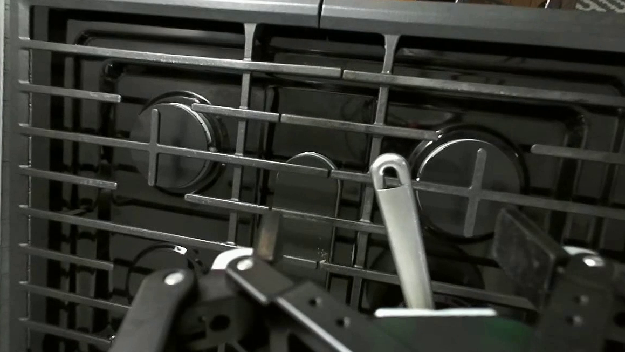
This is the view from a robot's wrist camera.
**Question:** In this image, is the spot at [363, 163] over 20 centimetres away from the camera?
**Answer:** yes

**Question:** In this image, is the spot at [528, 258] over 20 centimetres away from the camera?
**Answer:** no

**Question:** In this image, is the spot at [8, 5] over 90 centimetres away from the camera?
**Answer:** no

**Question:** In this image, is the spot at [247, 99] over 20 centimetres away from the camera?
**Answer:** yes

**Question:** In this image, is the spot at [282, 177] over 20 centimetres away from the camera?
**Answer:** yes

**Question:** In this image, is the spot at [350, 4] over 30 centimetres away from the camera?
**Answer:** yes

